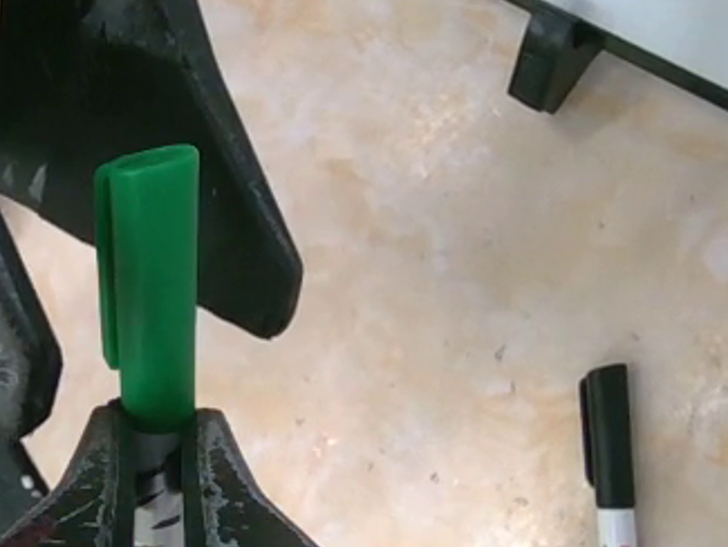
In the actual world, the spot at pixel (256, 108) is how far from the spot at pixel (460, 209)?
I get 9.4 cm.

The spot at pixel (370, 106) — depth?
I'd estimate 35.6 cm.

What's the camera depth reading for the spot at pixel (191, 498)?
Around 10.0 cm.

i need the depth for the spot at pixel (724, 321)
Around 29.8 cm.

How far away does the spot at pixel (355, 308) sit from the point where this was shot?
It's about 34.6 cm away.

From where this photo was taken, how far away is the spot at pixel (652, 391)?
Estimated at 30.3 cm.

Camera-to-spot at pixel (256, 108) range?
About 37.6 cm.

